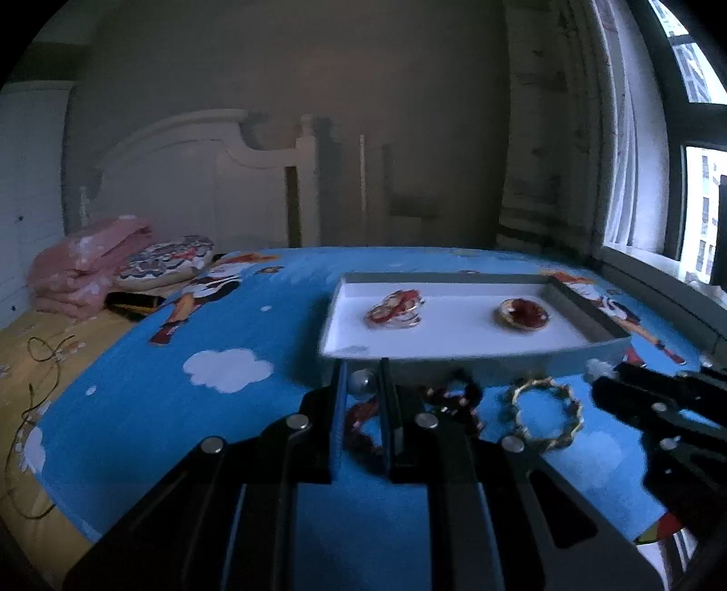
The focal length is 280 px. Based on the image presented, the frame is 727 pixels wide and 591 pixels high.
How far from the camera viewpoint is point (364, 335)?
261mm

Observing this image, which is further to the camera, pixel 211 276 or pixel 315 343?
pixel 211 276

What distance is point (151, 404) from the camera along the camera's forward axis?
0.535ft

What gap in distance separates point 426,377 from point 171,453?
7.04 inches

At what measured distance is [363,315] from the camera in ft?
0.970

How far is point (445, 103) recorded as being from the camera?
82.3 centimetres

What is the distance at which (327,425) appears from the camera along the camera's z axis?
73 mm

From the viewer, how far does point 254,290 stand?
0.378 metres

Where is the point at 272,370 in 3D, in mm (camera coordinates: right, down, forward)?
(-74, 58, 217)

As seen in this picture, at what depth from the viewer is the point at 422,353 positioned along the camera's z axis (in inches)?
9.20

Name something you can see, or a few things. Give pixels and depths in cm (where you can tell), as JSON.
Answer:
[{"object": "shallow white tray", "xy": [346, 308], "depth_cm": 30.9}, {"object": "folded pink blanket", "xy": [86, 263]}, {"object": "thin cable", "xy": [58, 372]}, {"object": "red bead bracelet", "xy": [359, 426]}, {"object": "pearl", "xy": [361, 383], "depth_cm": 11.3}, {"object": "white headboard", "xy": [204, 181], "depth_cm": 93.8}]

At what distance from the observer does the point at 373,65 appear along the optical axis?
2.545ft

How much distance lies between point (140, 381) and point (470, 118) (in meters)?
1.160

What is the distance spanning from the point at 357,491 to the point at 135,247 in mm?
1272

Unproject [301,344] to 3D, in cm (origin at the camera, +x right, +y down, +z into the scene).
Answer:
(-5.6, 4.1, 25.3)

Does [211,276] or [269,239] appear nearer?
[211,276]

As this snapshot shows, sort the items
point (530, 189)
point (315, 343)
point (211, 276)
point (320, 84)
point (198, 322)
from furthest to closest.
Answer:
point (320, 84) → point (530, 189) → point (211, 276) → point (198, 322) → point (315, 343)

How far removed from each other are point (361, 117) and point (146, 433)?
3.506 feet
